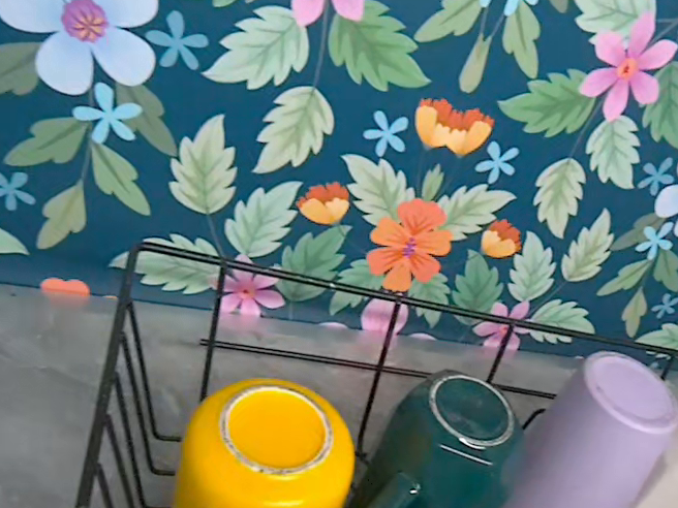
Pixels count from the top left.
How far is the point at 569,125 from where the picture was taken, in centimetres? Roughly 55.0 centimetres.
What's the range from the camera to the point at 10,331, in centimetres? Roughly 49.6 centimetres.
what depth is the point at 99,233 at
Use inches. Roughly 21.5 inches.
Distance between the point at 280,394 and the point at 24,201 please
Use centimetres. Roughly 28.0 centimetres.
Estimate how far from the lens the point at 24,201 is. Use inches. Roughly 20.7 inches.
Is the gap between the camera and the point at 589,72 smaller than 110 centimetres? Yes.
